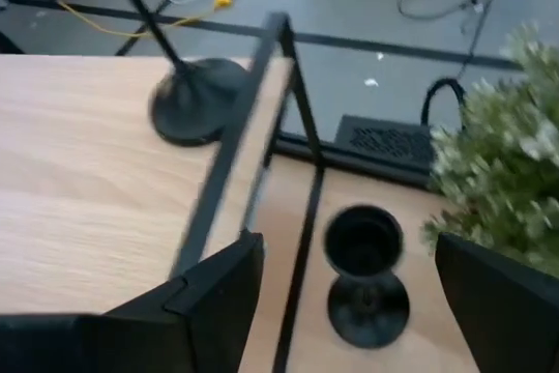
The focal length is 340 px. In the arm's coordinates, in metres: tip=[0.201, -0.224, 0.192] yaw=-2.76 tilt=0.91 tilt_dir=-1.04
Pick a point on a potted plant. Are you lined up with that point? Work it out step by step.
Potted plant: pixel (537, 174)
Spot straight below the gripper: (372, 331)
Error right in the picture ≈ 0.076 m
Error up in the picture ≈ 0.034 m
Picture right, in the arm's axes = (cos(yaw), sin(yaw)) = (cos(-2.76), sin(-2.76)) = (-0.928, -0.372)
Picture up, in the arm's axes = (-sin(yaw), cos(yaw)) = (0.372, -0.928)
Move = error right · picture right + error up · picture up = 0.076 · (-0.928, -0.372) + 0.034 · (0.372, -0.928) = (-0.058, -0.060) m
Goal = tip + move = (0.201, -0.224) + (-0.058, -0.060) = (0.143, -0.284) m
Distance to move = √((-0.058)² + (-0.060)²) = 0.083 m
Lined up (within 0.02 m)? 0.083 ≥ 0.02, so no
